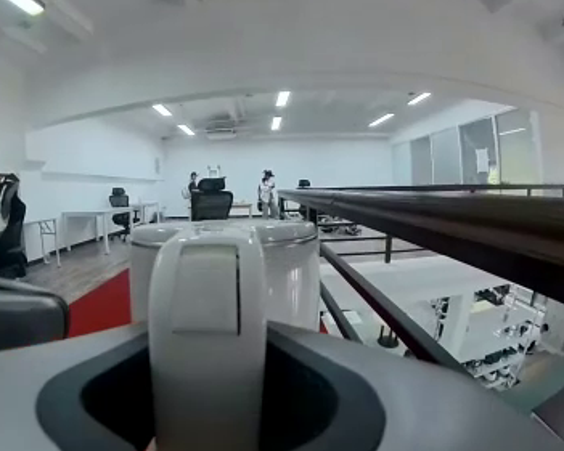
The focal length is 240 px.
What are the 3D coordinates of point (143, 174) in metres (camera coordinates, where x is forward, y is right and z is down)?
(4.864, -3.149, -1.181)

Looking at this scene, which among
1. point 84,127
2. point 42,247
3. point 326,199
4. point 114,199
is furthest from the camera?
point 114,199

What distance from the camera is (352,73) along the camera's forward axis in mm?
2258

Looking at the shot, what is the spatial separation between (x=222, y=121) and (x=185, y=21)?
290.5 centimetres

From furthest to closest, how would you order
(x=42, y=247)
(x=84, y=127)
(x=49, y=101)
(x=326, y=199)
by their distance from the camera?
(x=84, y=127), (x=42, y=247), (x=49, y=101), (x=326, y=199)

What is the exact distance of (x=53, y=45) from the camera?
5.598 feet

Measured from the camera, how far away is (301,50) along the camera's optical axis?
7.023 ft

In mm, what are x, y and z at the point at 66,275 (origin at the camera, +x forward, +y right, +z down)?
(2067, -2423, 652)

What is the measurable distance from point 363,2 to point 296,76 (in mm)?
1258

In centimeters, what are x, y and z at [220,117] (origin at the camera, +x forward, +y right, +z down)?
(480.6, -124.5, -234.3)

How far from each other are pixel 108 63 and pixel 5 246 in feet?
7.439

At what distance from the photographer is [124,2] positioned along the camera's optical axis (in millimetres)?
1603

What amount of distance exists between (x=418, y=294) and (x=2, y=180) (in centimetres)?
410.8

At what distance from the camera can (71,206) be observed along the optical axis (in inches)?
116.91

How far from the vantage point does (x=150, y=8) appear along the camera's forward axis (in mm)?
1833

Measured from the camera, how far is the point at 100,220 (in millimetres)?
3837

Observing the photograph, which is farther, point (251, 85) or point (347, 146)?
point (347, 146)

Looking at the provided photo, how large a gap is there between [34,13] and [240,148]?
4449 mm

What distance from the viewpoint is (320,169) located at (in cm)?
549.0

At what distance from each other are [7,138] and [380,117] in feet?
21.817

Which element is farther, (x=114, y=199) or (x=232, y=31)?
(x=114, y=199)

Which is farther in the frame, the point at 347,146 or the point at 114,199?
the point at 347,146

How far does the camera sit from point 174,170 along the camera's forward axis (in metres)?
5.059
